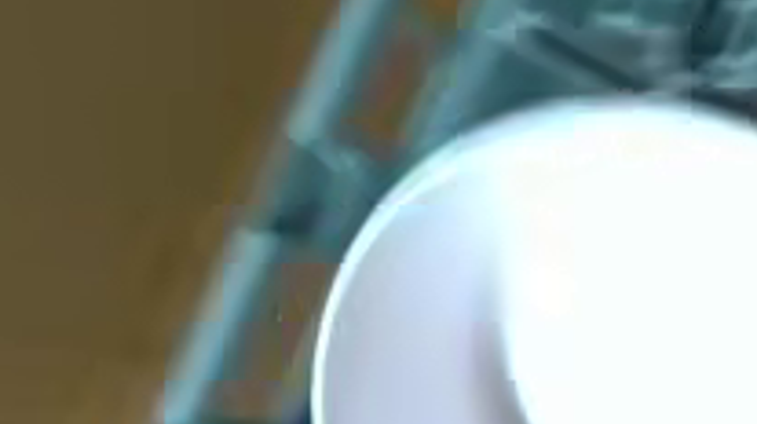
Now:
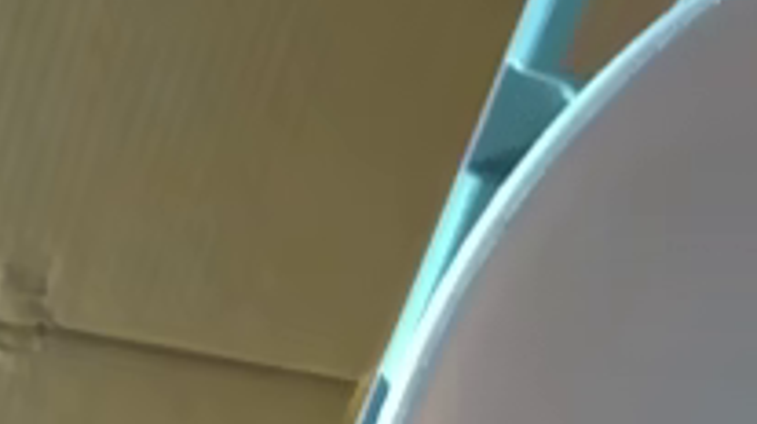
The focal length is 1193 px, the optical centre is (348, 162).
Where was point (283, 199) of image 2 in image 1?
[3, 263]
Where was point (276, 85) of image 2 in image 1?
[3, 151]
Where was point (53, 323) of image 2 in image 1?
out of view
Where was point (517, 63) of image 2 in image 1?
[304, 136]
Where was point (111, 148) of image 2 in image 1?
out of view
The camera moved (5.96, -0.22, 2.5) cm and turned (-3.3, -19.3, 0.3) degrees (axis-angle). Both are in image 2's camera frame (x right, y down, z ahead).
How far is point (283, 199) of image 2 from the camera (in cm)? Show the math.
Same point in image 1: (3, 263)
Lens distortion: small
Without the rotation = (3, 263) rotated by (3.3, 19.3, -0.3) degrees = (415, 192)
Disparity in x = 415 - 283 = 132 px
Pixels from centre = 415 - 348 = 67 px
Depth = (focal length × move right - pixels from centre × move ahead) / disparity = (1193 × 5.96 - 67 × 2.5) / 132 = (7110.28 - 167.5) / 132 = 6942.78 / 132 = 52.6 cm
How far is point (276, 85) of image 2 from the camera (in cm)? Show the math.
Same point in image 1: (3, 151)
Lens distortion: small
Without the rotation = (3, 151) rotated by (3.3, 19.3, -0.3) degrees = (414, 84)
Disparity in x = 414 - 276 = 138 px
Pixels from centre = 414 - 348 = 66 px
Depth = (focal length × move right - pixels from centre × move ahead) / disparity = (1193 × 5.96 - 66 × 2.5) / 138 = (7110.28 - 165) / 138 = 6945.28 / 138 = 50.3 cm
